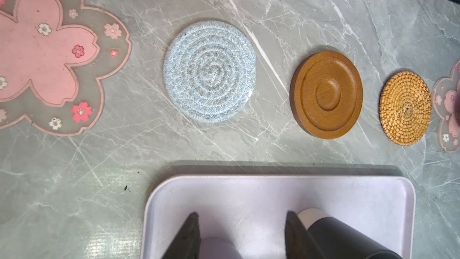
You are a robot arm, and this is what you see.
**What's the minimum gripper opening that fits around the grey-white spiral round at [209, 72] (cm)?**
Maybe 10.4 centimetres.

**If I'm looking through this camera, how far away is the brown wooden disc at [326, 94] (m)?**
About 0.301 metres from the camera.

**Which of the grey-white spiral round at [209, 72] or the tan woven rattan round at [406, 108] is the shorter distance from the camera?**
The grey-white spiral round is nearer the lens.

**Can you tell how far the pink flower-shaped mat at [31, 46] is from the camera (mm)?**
Its depth is about 204 millimetres.

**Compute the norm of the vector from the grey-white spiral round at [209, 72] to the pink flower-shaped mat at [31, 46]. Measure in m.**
My estimate is 0.163 metres.

